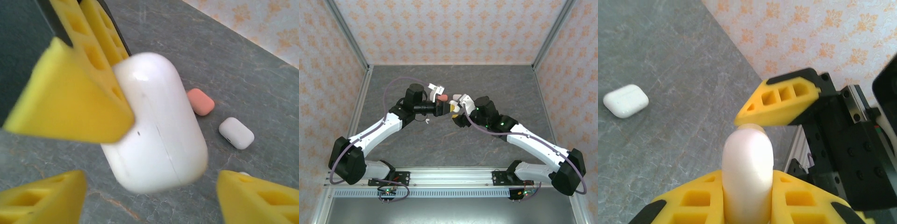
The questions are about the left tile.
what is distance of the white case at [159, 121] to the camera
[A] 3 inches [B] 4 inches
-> A
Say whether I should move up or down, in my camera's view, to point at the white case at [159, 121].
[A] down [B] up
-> B
